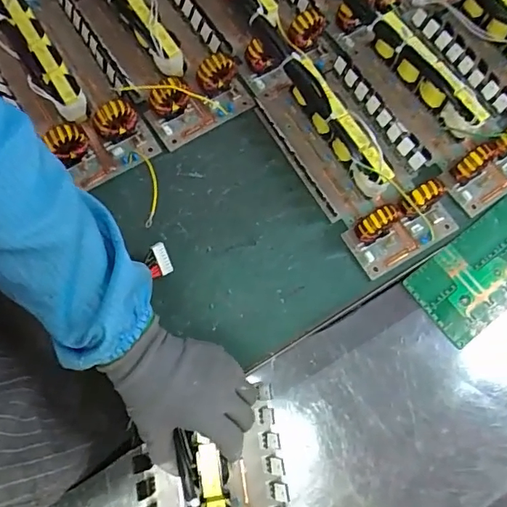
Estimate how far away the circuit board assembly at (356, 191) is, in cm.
57.9
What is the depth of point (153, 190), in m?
0.533
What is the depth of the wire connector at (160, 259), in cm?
53.9
